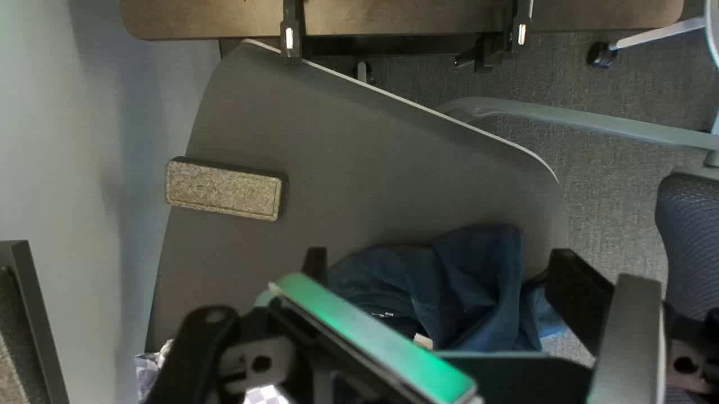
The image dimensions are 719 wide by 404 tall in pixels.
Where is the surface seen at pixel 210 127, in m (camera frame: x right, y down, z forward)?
(-0.176, -0.091, 0.482)

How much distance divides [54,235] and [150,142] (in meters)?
0.237

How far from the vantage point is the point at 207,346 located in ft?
0.305

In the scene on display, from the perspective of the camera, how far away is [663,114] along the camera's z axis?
1147mm

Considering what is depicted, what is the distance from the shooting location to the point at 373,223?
1.586 feet

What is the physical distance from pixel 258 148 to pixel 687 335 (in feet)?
1.426

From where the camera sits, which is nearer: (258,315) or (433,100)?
(258,315)

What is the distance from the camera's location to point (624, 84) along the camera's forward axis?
1.128m

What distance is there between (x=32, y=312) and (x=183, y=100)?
541 mm

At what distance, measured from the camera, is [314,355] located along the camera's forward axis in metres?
0.096

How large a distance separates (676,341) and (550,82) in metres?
1.193

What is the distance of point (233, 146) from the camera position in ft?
1.585

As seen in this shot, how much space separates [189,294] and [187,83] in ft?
1.540

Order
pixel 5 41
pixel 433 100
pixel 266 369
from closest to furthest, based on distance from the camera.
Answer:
pixel 266 369, pixel 5 41, pixel 433 100

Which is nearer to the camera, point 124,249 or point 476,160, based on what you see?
point 476,160

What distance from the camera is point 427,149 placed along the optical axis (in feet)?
1.520

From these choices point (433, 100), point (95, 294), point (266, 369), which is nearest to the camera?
point (266, 369)

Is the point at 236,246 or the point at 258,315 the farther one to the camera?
the point at 236,246

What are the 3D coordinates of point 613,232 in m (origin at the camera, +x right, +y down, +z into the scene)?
(0.753, 0.085, 1.236)

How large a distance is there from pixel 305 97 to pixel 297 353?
0.391 meters

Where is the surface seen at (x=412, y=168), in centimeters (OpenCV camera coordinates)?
(5.8, -4.1, 46.9)

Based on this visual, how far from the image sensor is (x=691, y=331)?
112 millimetres

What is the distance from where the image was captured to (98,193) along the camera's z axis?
0.574 metres
